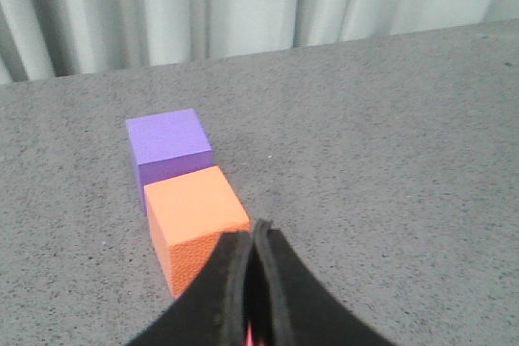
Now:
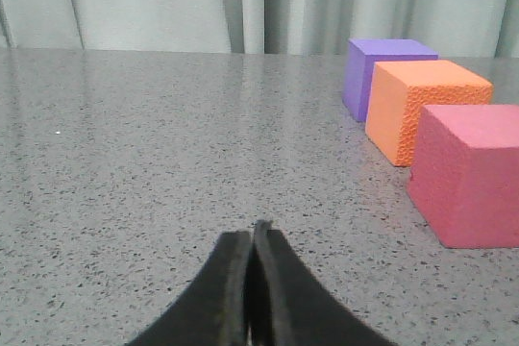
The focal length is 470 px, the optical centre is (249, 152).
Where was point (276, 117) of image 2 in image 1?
[58, 225]
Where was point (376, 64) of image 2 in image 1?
[145, 191]
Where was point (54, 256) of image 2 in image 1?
out of view
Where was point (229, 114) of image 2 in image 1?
[2, 232]
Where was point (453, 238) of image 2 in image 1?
out of view
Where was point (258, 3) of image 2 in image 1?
[27, 23]
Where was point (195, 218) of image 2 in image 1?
out of view
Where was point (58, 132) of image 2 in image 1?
out of view
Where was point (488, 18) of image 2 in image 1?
[282, 14]
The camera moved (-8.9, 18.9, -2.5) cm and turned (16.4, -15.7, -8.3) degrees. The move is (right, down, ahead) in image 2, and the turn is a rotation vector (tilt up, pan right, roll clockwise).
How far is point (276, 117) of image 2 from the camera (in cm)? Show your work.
In image 1: (58, 225)
Lens distortion: small
Without the rotation = (58, 225) rotated by (-16.4, 15.7, 8.3) degrees = (169, 342)
Disparity in y = 342 − 117 = 225 px
Pixels from centre = 342 − 152 = 190 px
Depth = (focal length × move down − pixels from centre × move ahead) ÷ disparity = (470 × 18.9 − 190 × (-2.5)) ÷ 225 = (8883 − (-475)) ÷ 225 = 9358 ÷ 225 = 41.6 cm
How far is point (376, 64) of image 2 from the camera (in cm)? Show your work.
In image 1: (145, 191)
Lens distortion: small
Without the rotation = (145, 191) rotated by (-16.4, 15.7, 8.3) degrees = (259, 324)
Disparity in y = 324 − 64 = 260 px
Pixels from centre = 324 − 152 = 172 px
Depth = (focal length × move down − pixels from centre × move ahead) ÷ disparity = (470 × 18.9 − 172 × (-2.5)) ÷ 260 = (8883 − (-430)) ÷ 260 = 9313 ÷ 260 = 35.8 cm
